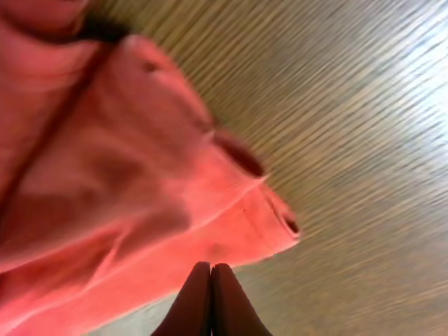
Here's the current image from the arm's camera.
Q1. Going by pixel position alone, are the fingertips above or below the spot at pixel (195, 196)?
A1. The fingertips appear below the spot at pixel (195, 196) in the photo.

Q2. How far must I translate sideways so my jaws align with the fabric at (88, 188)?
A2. Roughly 4 centimeters to the left.

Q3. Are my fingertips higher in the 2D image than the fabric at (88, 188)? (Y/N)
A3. N.

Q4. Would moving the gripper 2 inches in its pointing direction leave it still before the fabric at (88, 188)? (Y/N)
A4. N.

